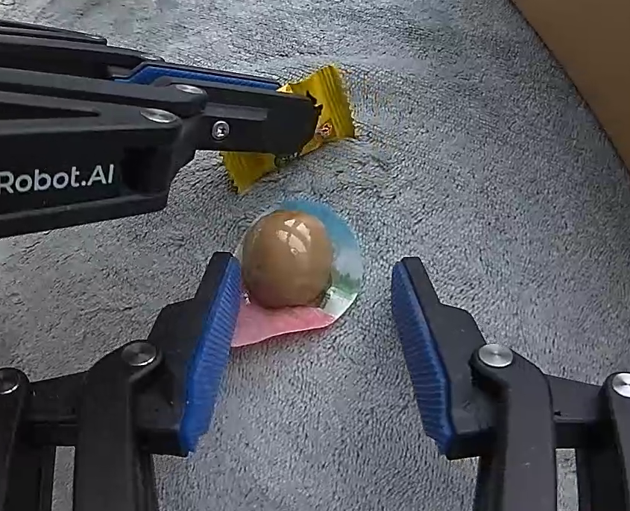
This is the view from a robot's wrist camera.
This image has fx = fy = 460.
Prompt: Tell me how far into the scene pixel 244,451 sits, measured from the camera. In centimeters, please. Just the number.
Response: 12.2

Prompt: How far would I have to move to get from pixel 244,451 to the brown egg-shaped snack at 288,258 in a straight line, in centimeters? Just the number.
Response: 5.7

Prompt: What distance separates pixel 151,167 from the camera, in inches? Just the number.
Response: 3.2

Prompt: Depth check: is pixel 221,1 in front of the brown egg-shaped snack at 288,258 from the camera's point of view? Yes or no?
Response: No.

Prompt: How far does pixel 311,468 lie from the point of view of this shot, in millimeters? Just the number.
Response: 119

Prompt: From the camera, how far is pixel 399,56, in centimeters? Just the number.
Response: 16.2

